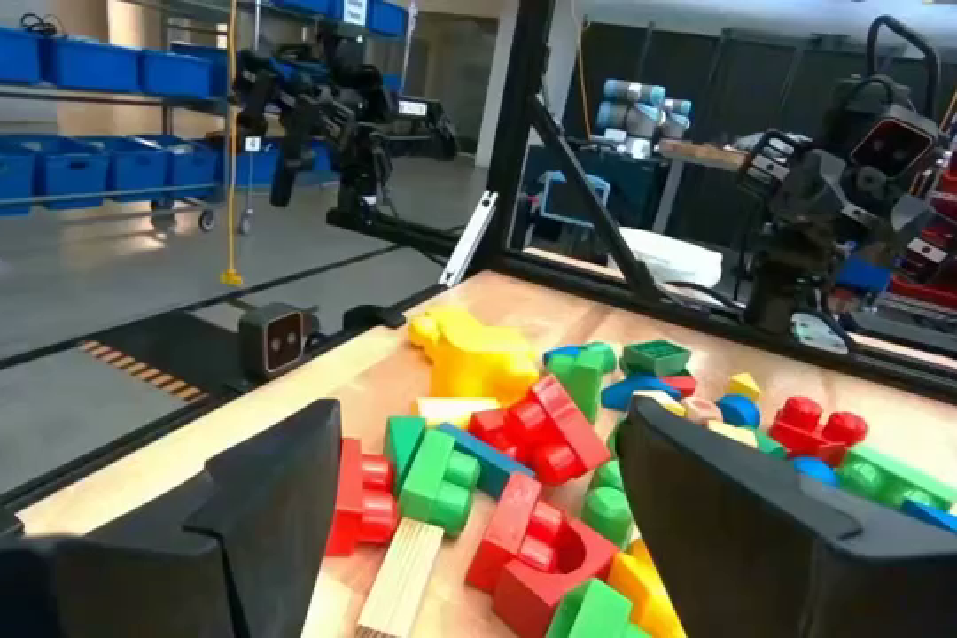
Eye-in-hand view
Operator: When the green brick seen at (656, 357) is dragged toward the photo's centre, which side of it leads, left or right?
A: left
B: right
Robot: A: left
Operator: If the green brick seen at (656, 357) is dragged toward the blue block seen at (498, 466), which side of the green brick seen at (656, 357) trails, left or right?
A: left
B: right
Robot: B: right
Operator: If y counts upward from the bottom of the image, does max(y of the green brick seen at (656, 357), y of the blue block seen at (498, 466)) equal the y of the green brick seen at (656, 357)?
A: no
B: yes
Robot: B: yes
